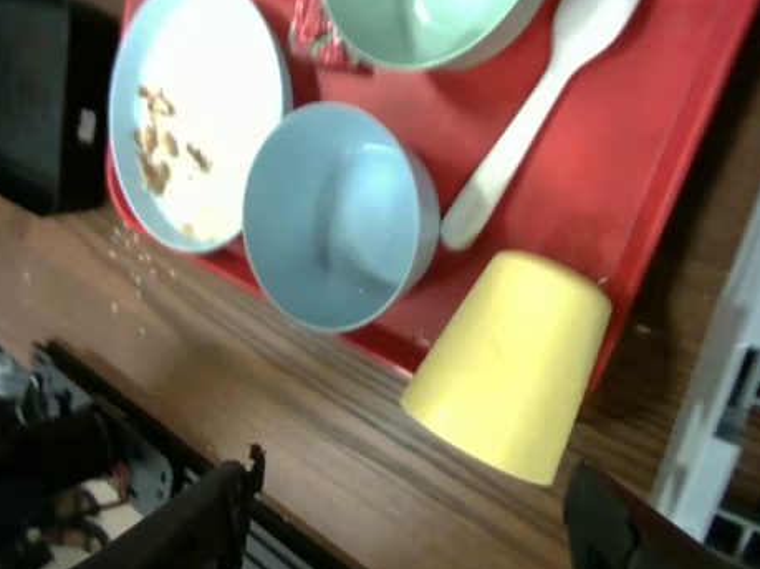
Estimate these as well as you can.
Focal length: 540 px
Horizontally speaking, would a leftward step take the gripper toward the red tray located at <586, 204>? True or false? false
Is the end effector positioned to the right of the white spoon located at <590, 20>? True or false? false
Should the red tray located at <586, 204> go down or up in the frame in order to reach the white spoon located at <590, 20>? up
